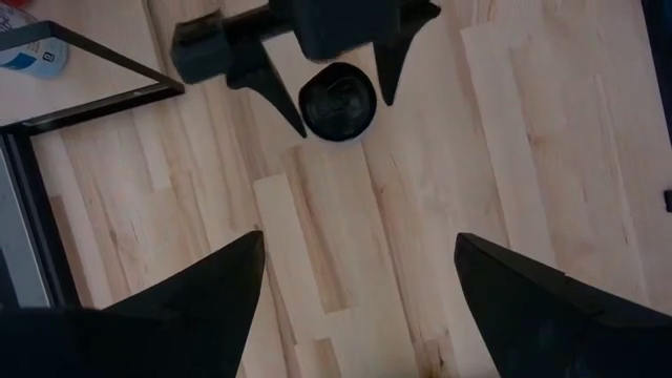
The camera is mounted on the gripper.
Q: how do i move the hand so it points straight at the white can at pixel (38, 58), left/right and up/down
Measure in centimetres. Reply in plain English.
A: The move is 30.0 cm left and 6.6 cm up.
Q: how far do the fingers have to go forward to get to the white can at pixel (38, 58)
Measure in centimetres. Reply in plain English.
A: Still 25.1 cm.
